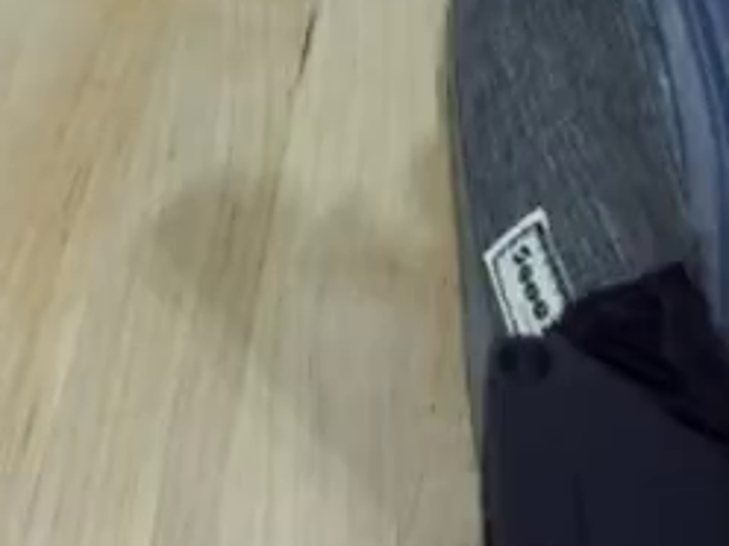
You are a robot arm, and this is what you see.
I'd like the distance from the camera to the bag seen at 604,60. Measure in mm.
195mm.
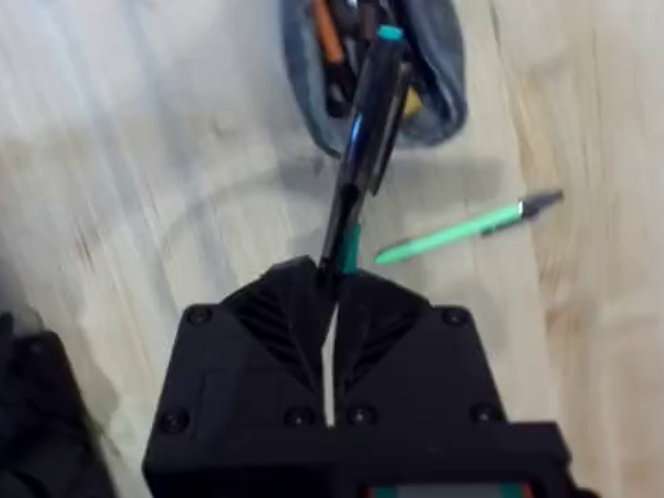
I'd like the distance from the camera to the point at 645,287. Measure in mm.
400mm.
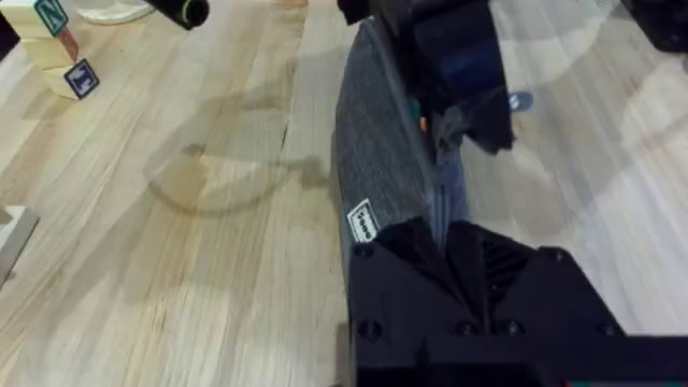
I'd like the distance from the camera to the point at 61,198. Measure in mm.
308mm.
